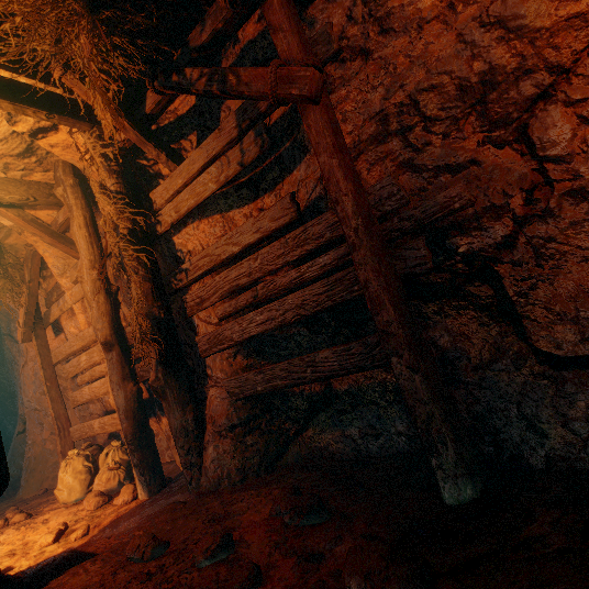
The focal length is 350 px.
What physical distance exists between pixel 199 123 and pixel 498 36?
10.1 ft

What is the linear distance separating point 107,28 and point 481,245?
3532 mm

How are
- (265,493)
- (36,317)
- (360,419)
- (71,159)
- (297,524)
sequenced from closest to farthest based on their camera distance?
(297,524)
(265,493)
(360,419)
(71,159)
(36,317)

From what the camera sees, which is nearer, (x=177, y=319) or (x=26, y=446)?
(x=177, y=319)

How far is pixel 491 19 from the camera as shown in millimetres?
2217

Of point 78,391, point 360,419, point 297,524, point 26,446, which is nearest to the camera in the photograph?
point 297,524

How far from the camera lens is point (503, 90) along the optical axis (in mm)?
2217

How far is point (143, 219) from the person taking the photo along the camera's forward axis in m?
4.13

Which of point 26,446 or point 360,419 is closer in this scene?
point 360,419

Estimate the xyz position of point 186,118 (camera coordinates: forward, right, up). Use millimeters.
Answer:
(4143, -1290, 2110)

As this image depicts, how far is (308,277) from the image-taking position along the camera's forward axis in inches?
116

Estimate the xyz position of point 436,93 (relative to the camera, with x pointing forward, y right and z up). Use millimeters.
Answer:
(2456, 1014, 1431)

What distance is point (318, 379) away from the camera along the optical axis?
299 cm

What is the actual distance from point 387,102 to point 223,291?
223cm

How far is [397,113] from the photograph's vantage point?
2602 mm

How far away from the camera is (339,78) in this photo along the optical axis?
2.88m

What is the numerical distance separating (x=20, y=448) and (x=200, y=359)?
277 inches

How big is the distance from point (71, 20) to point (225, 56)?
1.42 metres

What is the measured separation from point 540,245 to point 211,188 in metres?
2.82

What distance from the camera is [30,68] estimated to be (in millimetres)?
3144

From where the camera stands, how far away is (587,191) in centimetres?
204

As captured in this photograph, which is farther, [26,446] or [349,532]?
[26,446]

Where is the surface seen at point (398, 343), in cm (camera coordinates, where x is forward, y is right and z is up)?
(227, 67, -31)
